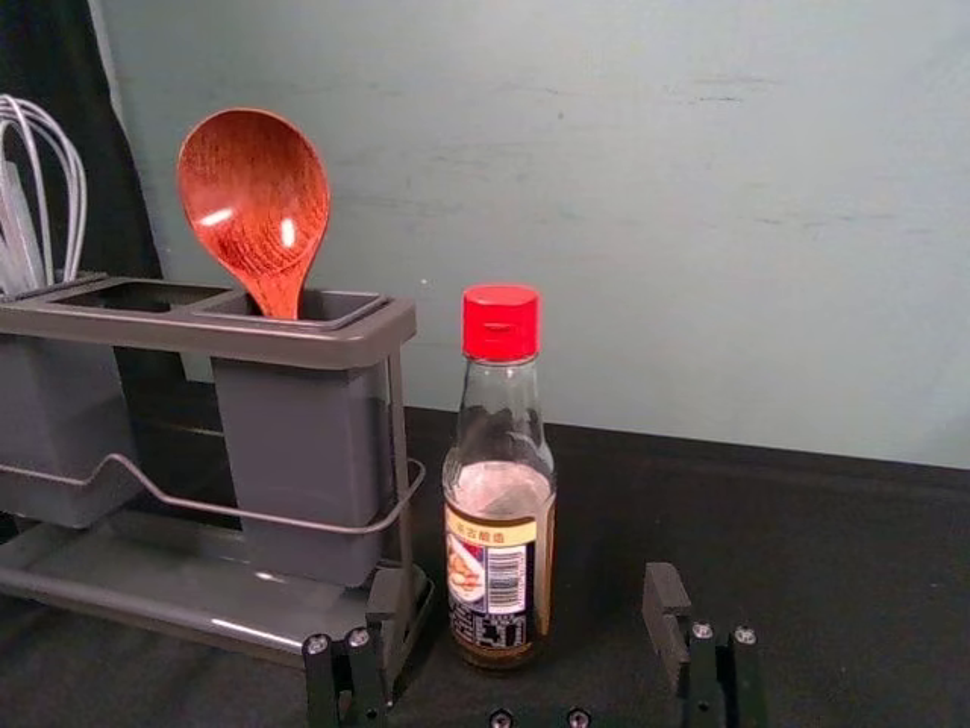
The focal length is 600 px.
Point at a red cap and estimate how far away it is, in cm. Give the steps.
Position in the image: (500, 329)
Opposite edges: (500, 285), (500, 360)
Size in the image = 360 - 285 = 75 px
True size: about 2.9 cm
Depth = focal length * true size / size in the image = 600 * 2.9 / 75 = 23.2 cm
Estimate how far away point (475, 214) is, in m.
0.769
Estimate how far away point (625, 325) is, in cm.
77.1
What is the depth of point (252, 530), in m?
0.263
